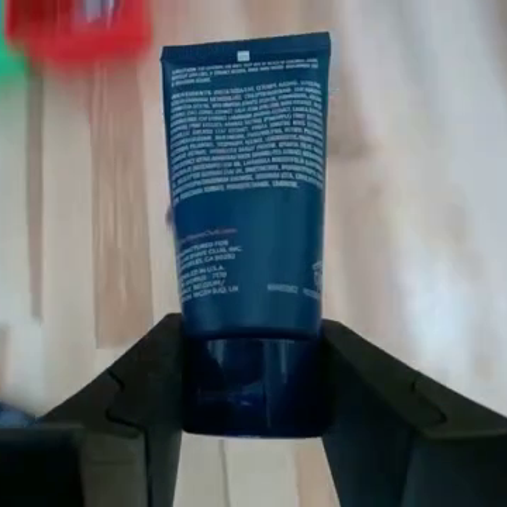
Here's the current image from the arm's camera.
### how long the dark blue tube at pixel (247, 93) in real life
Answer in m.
Roughly 0.091m.

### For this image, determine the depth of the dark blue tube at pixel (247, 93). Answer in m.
0.108m or so.

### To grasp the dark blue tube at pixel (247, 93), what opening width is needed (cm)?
Around 3.2cm across.

